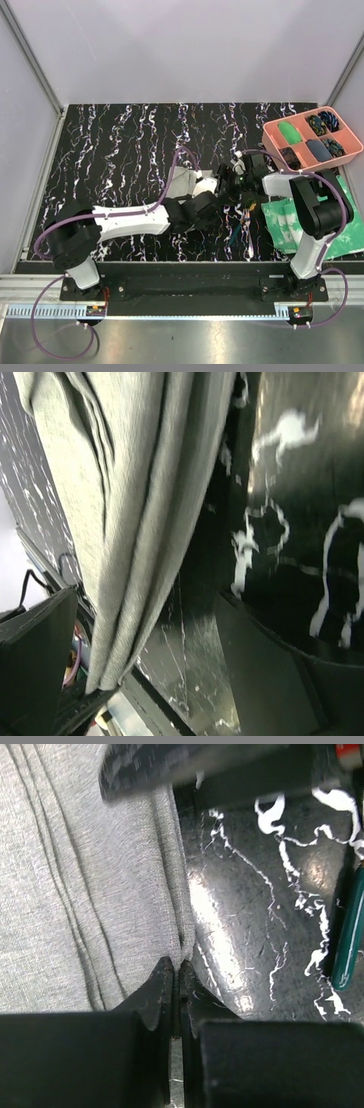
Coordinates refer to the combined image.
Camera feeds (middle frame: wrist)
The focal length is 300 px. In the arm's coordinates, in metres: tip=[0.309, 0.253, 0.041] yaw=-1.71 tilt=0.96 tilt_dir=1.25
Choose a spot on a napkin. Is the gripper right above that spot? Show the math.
Napkin: at (128, 501)
Spot straight below the gripper: (142, 595)
Error right in the image ~ 0.002 m
Error up in the image ~ 0.058 m
Image right, in the arm's axes = (cos(yaw), sin(yaw)) = (cos(-1.71), sin(-1.71)) = (-0.139, -0.990)
Image up, in the arm's axes = (-sin(yaw), cos(yaw)) = (0.990, -0.139)
Move = error right * image right + error up * image up = 0.002 * (-0.139, -0.990) + 0.058 * (0.990, -0.139) = (0.057, -0.010) m
New position = tip + move = (0.309, 0.253) + (0.057, -0.010) = (0.366, 0.243) m
Distance to move = sqrt(0.057**2 + (-0.010)**2) = 0.058 m
Lined up (within 0.02 m)? 0.058 >= 0.02, so no
